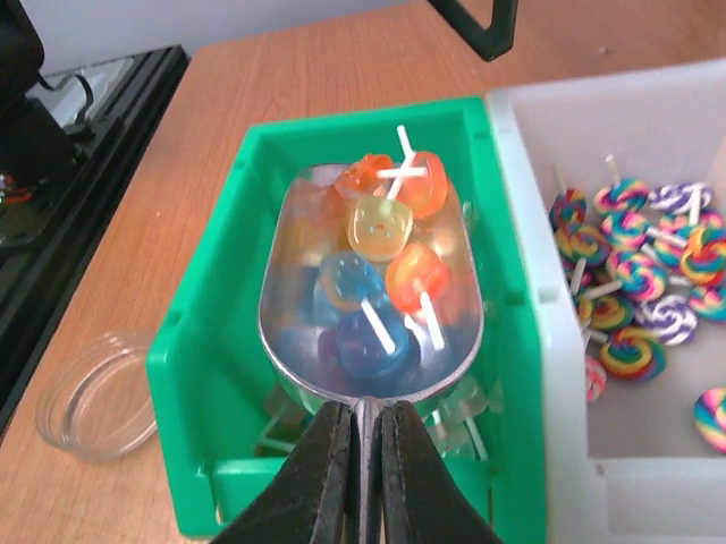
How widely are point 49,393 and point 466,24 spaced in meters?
0.292

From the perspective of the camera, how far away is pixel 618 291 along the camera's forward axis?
0.201m

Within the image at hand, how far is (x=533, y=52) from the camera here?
0.397m

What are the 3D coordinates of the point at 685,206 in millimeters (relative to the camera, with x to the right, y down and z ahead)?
(155, -31, 212)

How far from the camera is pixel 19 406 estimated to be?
237mm

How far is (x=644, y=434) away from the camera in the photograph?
16.9cm

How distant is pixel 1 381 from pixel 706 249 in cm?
38.5

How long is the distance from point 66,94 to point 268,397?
554 millimetres

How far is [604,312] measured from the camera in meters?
0.196

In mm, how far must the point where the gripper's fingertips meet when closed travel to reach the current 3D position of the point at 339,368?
18

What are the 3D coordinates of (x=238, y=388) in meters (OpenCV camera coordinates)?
(-0.050, 0.046, 0.176)

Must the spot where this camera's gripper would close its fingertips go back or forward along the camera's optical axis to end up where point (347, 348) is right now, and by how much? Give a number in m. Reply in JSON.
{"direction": "forward", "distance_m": 0.020}

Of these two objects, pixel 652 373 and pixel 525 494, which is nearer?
pixel 525 494

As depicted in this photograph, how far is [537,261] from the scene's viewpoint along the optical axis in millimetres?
137

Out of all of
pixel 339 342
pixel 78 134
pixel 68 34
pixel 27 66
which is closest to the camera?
pixel 339 342

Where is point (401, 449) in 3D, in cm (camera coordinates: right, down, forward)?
(0.6, 2.9, 7.1)

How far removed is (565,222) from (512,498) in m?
0.151

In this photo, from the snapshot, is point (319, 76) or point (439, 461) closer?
point (439, 461)

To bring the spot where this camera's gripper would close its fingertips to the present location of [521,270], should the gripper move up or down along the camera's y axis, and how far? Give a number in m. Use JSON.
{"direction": "up", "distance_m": 0.034}

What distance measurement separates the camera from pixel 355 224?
0.149m

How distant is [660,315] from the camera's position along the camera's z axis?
0.195 metres

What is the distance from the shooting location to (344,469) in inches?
2.79

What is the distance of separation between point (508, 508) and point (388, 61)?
0.417 metres

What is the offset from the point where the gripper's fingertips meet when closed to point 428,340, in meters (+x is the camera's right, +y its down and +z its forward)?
(0.016, -0.016, 0.020)

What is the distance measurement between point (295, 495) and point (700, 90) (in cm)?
23.3

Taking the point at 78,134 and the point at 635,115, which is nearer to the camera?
the point at 635,115

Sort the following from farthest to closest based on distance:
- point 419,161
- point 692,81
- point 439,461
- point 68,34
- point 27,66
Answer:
point 68,34, point 27,66, point 692,81, point 419,161, point 439,461
